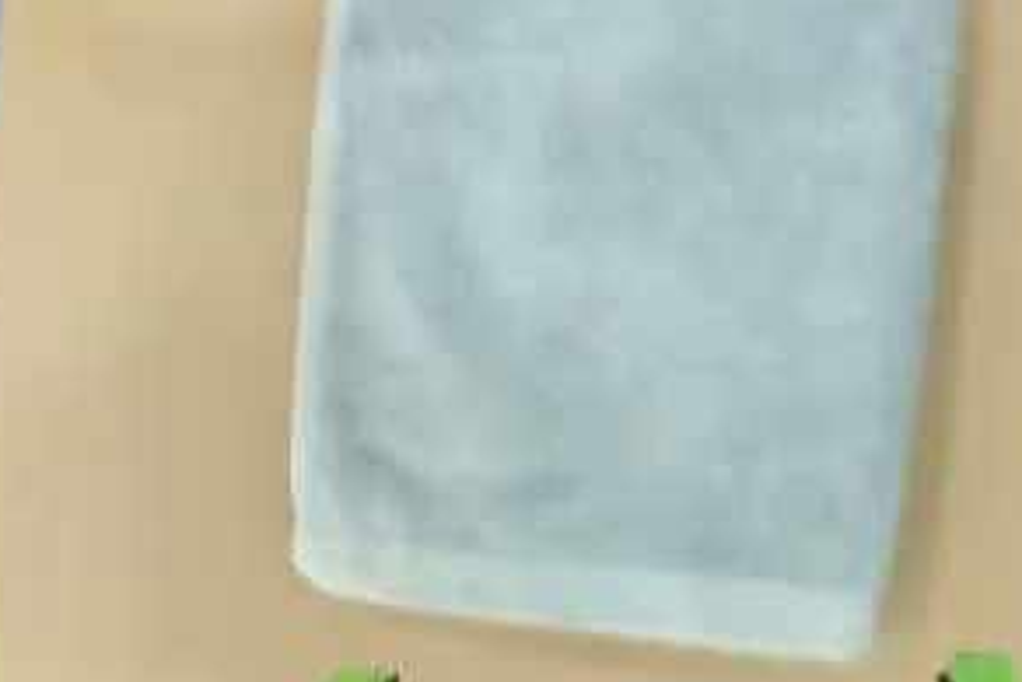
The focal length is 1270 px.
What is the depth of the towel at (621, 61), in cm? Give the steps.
Physical span ≈ 17.8 cm
Edge pixels: (328, 33), (948, 93)
Span in pixels = √((948 − 328)² + (93 − 33)²) = 623 px
Depth = focal length × physical span / span in pixels = 1270 × 17.8 / 623 = 36.3 cm
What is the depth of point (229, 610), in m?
0.379
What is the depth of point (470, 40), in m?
0.348
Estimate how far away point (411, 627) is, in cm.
37.1
